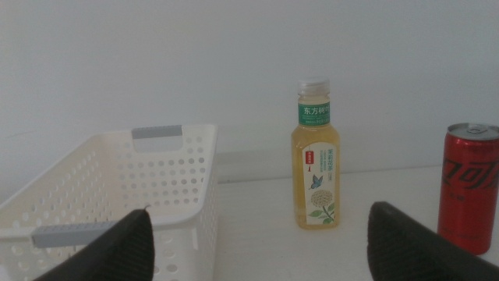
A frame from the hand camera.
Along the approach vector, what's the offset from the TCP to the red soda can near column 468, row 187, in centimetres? Approximately 22.9cm.
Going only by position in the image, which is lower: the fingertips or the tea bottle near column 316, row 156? The fingertips.
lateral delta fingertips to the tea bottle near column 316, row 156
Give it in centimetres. 8.0cm to the right.
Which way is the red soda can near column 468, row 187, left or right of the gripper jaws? Right.
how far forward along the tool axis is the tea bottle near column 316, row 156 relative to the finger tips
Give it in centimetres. Approximately 29.8cm.
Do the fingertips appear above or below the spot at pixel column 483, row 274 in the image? Above.
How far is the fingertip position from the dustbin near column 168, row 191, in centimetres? Approximately 44.9cm.
